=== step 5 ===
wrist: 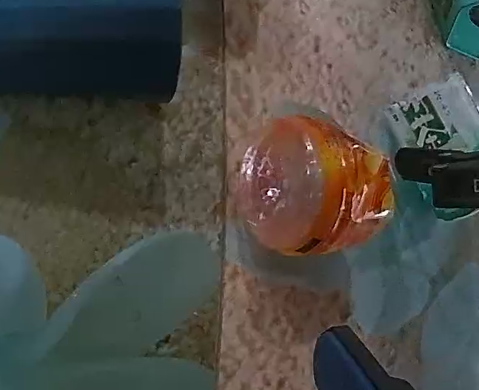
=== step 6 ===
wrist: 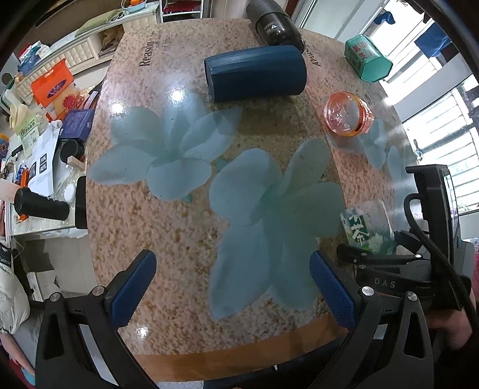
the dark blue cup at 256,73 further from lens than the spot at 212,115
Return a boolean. False
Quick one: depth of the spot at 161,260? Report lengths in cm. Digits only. 17
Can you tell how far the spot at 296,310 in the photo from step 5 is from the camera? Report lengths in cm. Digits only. 24
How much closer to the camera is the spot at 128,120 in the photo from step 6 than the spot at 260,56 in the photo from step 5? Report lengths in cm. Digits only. 8
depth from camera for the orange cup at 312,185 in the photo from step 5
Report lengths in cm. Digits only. 19
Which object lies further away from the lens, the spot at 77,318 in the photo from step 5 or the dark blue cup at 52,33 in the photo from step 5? spot at 77,318 in the photo from step 5
